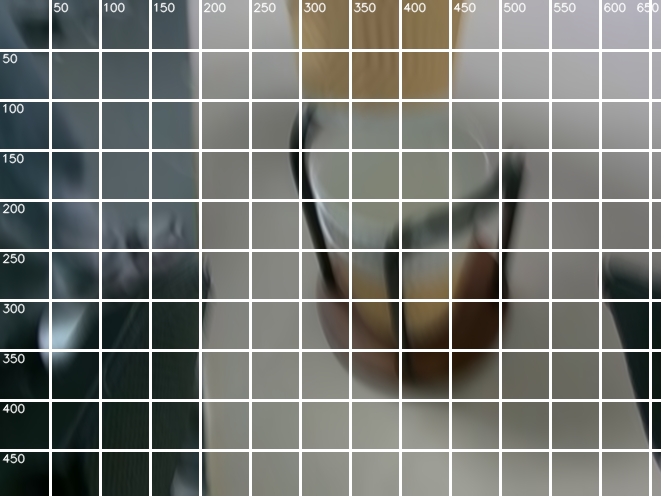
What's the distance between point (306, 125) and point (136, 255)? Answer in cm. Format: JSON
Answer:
{"value_cm": 105.1}
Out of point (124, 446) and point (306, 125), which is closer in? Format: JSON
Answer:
{"value": "point (124, 446)"}
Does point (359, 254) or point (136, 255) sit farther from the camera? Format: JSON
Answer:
{"value": "point (136, 255)"}
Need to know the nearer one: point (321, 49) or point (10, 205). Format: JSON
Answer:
{"value": "point (321, 49)"}
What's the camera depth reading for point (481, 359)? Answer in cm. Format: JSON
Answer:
{"value_cm": 28.1}
